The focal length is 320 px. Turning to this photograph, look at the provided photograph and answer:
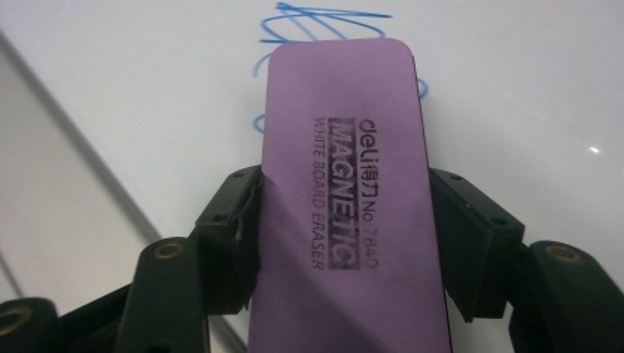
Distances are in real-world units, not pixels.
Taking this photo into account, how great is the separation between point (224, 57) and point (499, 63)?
12.4 centimetres

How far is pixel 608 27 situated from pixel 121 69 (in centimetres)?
22.4

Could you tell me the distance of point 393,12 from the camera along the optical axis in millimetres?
154

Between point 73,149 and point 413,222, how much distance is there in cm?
14.5

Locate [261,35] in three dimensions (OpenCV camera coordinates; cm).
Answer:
(-2.4, -6.8, 15.5)

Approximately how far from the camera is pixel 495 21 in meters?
0.148

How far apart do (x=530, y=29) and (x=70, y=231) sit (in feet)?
0.706

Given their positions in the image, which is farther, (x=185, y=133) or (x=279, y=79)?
(x=185, y=133)

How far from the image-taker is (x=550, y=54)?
5.51 inches

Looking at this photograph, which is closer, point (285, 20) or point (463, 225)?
point (463, 225)

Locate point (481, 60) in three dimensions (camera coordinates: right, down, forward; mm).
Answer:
(75, -51, 141)

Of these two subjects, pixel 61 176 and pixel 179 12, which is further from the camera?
pixel 179 12

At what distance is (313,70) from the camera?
103mm

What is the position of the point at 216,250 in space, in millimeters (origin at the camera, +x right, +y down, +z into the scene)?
(-20, 16, 70)

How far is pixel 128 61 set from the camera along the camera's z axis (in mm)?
156

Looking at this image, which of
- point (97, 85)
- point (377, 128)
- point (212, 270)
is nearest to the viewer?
point (212, 270)

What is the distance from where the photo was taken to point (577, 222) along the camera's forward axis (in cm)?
11.5

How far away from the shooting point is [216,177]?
0.130 metres

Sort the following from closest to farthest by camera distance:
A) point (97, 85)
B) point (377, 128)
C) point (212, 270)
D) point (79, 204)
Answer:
point (212, 270), point (377, 128), point (79, 204), point (97, 85)

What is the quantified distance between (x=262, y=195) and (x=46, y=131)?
0.402ft

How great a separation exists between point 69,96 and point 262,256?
0.135 meters

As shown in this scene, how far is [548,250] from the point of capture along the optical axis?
0.065 m

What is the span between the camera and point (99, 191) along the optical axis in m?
0.133
